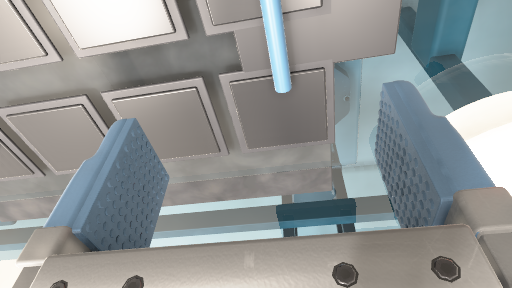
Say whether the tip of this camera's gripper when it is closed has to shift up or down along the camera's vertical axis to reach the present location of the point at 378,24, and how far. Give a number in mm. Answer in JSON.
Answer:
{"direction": "up", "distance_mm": 97}

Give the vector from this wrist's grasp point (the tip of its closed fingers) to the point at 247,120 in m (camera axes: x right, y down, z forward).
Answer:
(-0.011, -0.022, 0.201)

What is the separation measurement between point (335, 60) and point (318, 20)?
0.042m

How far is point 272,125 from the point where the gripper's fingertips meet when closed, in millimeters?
206

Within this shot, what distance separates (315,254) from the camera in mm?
63

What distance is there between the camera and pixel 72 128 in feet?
1.134

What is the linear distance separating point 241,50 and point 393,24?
131 mm

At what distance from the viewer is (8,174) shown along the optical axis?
0.403 meters

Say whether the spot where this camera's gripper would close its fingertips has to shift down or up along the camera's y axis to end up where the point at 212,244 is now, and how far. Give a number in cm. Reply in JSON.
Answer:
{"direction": "down", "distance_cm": 2.5}

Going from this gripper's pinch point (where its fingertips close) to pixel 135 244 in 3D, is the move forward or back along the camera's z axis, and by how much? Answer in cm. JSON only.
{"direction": "back", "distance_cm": 1.8}

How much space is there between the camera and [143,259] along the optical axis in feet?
0.226

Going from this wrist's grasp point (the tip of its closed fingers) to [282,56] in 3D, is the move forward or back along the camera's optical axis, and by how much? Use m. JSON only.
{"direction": "forward", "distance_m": 0.136}

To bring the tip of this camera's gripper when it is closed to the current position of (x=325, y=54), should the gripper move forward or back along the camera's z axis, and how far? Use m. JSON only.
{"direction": "forward", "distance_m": 0.150}

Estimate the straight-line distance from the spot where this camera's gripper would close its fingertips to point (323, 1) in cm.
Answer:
17.1

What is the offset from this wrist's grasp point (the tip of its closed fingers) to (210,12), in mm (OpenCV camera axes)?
(-39, -105, 124)

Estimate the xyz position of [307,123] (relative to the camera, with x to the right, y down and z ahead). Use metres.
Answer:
(0.055, -0.022, 0.333)

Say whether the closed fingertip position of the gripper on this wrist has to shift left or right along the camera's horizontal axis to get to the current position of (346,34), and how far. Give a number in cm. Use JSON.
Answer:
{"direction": "right", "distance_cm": 7.6}

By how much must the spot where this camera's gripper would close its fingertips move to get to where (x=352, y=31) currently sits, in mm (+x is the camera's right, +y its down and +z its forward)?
(81, -93, 135)

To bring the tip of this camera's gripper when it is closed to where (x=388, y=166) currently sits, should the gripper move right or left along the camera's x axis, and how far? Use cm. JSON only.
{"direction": "right", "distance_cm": 4.7}

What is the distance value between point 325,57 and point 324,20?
0.112ft
